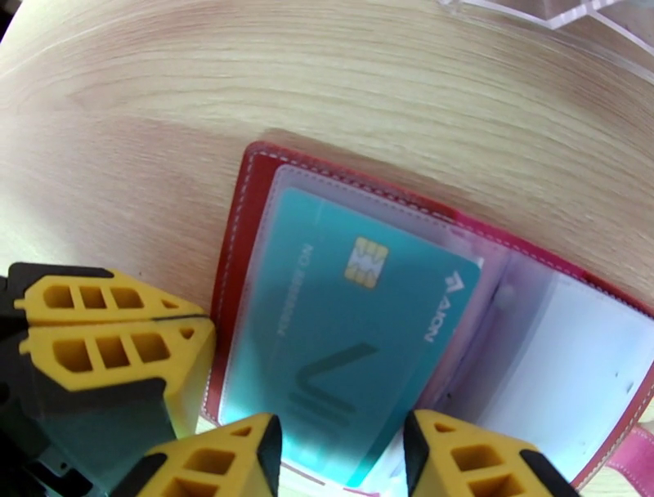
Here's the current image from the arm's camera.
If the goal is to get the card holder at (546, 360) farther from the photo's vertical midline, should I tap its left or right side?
left

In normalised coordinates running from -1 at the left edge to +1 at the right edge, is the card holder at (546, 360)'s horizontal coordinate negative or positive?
positive

